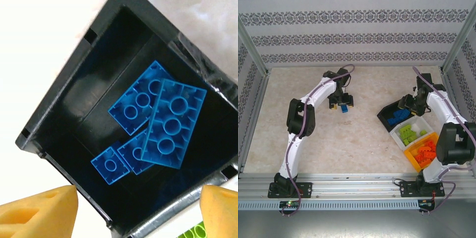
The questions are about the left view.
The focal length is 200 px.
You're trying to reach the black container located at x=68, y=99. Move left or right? left
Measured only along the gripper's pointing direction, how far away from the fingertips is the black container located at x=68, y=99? 2.7 inches
